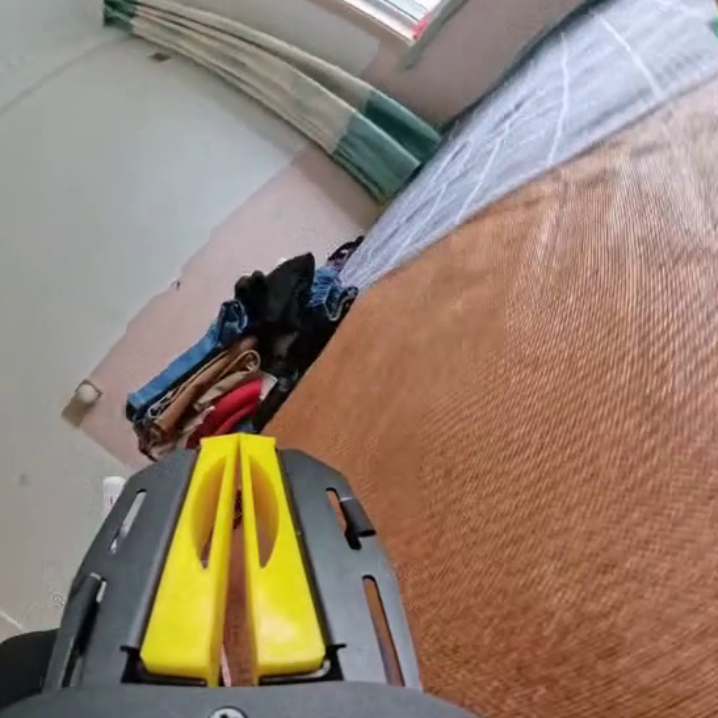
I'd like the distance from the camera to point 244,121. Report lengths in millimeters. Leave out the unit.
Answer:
2100
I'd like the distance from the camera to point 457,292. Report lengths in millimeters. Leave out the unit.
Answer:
522
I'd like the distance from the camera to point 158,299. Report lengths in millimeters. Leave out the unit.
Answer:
1740
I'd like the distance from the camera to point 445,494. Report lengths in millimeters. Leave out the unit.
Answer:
271
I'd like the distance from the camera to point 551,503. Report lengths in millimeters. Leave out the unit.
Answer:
195
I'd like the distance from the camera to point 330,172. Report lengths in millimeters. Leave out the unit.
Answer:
2311
